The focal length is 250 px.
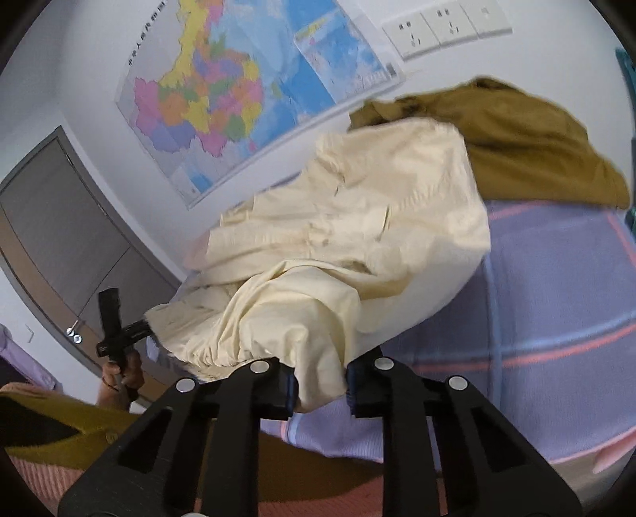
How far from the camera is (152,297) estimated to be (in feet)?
4.356

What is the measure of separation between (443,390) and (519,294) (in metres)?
0.141

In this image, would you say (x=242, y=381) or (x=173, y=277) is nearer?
(x=242, y=381)

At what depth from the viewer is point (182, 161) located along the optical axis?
2.469ft

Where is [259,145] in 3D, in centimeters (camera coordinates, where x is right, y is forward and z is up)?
(-14.7, 59.0, 30.0)

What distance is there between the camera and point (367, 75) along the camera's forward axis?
0.380 m

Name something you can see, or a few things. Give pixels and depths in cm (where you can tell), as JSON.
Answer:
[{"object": "olive-brown garment", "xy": [528, 139]}, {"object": "map", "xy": [234, 95], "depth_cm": 50.4}]

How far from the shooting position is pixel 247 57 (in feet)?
1.369

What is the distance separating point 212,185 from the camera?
78.0cm

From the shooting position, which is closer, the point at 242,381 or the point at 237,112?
the point at 242,381

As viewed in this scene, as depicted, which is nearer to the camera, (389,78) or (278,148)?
(389,78)

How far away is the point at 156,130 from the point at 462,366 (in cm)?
104.2

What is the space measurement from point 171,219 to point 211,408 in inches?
48.81

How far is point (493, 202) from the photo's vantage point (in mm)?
214

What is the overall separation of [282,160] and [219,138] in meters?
0.221

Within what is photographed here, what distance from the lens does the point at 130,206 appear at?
1.186 m

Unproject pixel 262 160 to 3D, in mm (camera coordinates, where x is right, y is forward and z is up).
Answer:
(-145, 625, 270)

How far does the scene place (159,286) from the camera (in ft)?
4.560
